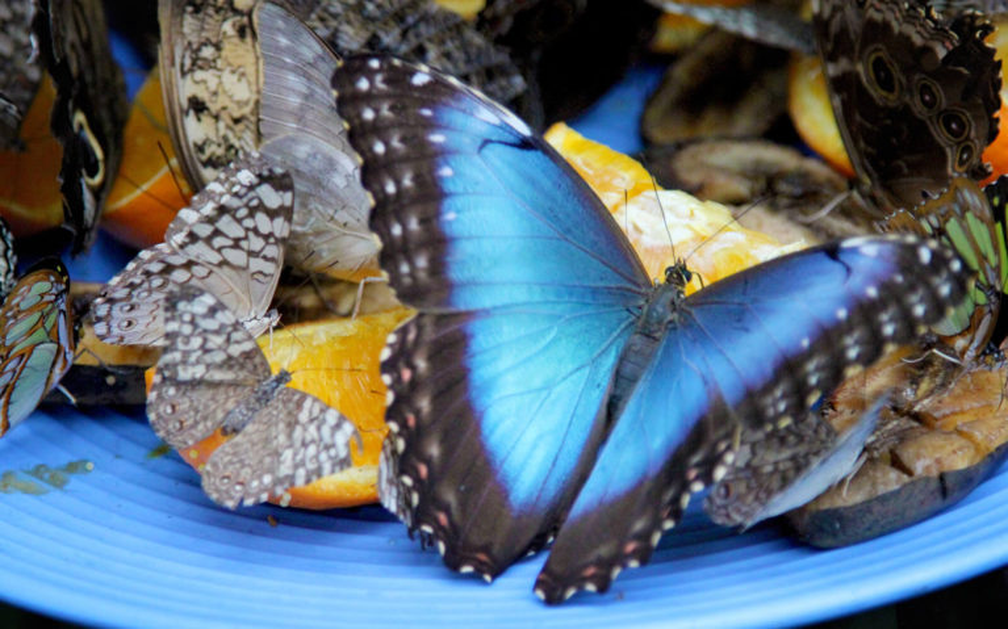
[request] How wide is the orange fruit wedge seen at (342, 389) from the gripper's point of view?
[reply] approx. 5.7 cm
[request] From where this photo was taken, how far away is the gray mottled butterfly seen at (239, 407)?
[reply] approx. 32.2 cm
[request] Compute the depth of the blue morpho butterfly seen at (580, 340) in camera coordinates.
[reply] approx. 31.9 cm
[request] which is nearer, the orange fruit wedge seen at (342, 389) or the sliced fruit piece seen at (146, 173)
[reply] the orange fruit wedge
